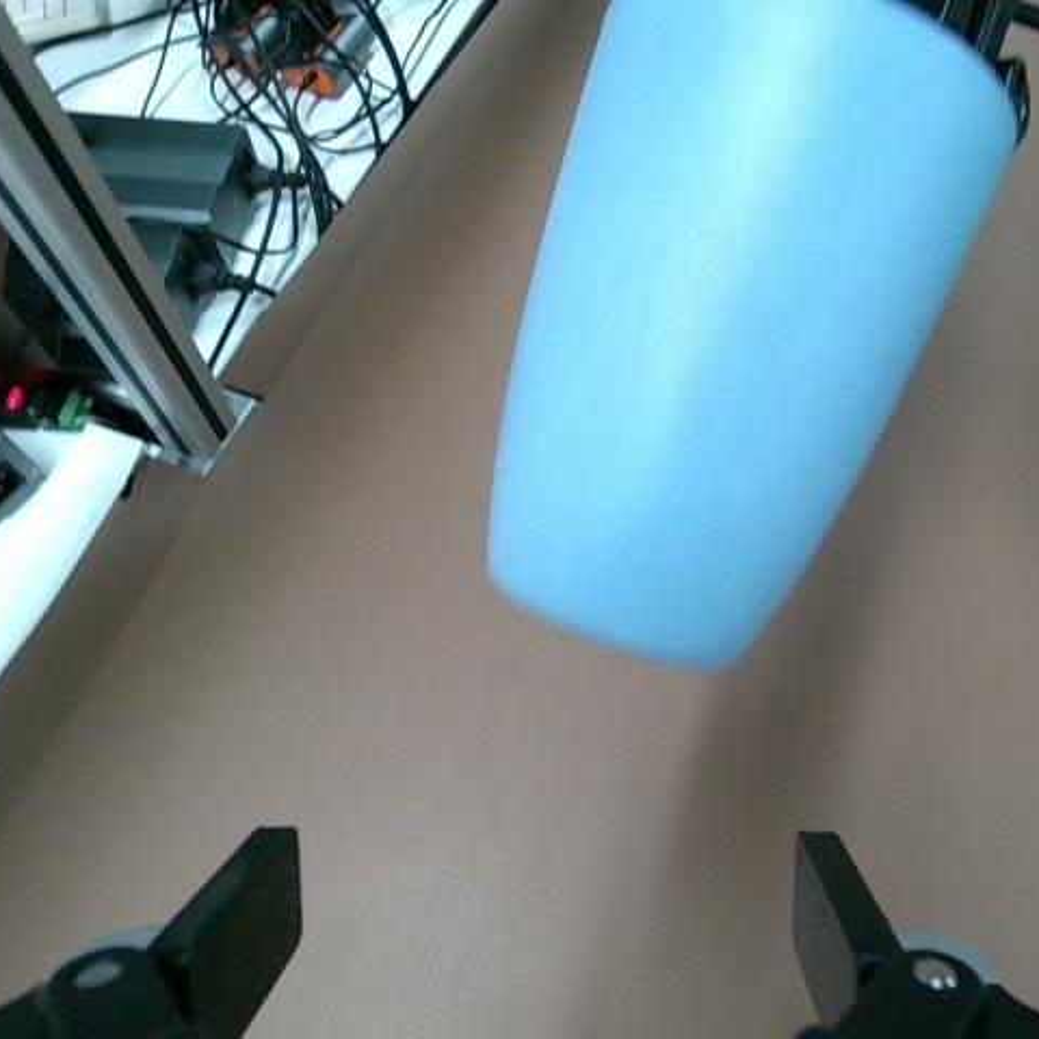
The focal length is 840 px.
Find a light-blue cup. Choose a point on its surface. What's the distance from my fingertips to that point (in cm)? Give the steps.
Where the fingertips would meet: at (551, 846), depth ≈ 16.4 cm
Light-blue cup: at (786, 163), depth ≈ 13.8 cm
Forward = object depth - fingertip depth = 13.8 - 16.4 = -2.6 cm
Right of the fingertips ≈ 4.0 cm
Down from the fingertips ≈ -12.3 cm
Straight-line distance = √(forward² + right² + down²) = √((-2.6)² + 4.0² + (-12.3)²) = 13.2 cm
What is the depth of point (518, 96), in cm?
79.4
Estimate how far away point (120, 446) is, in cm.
59.8
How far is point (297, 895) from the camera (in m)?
0.155
